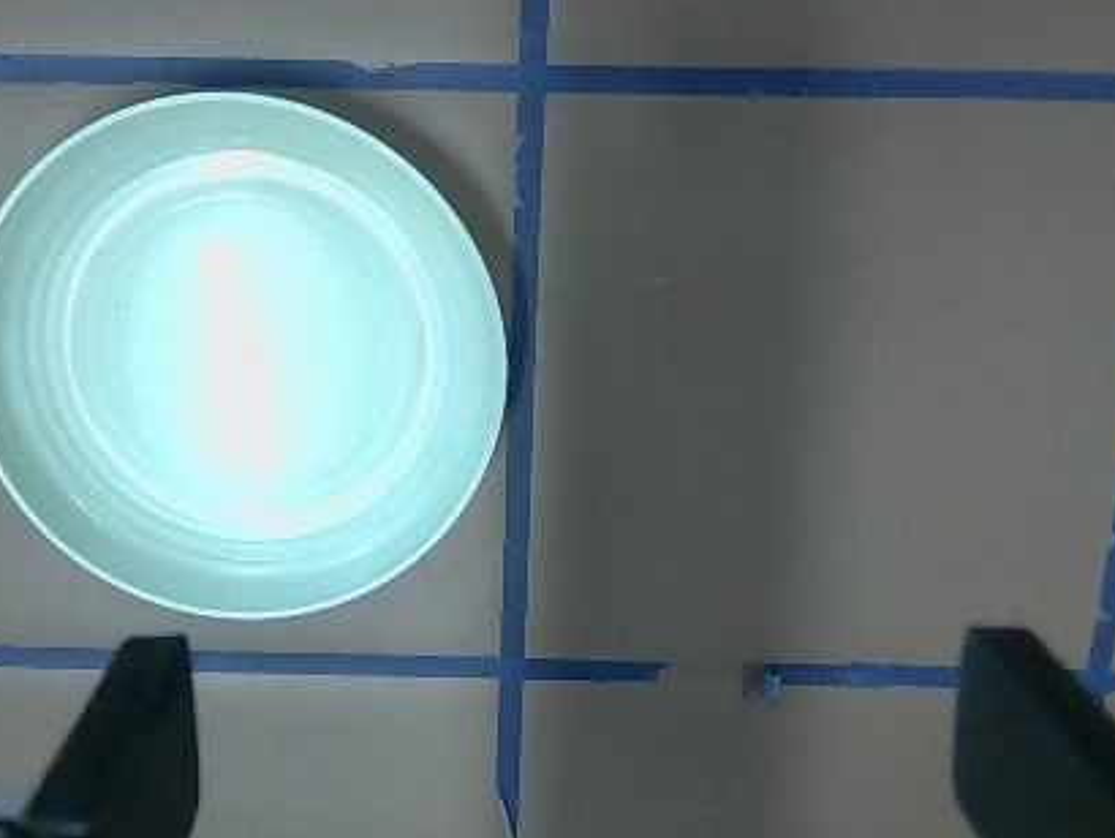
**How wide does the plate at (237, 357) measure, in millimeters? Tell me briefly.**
Best guess: 196 millimeters.

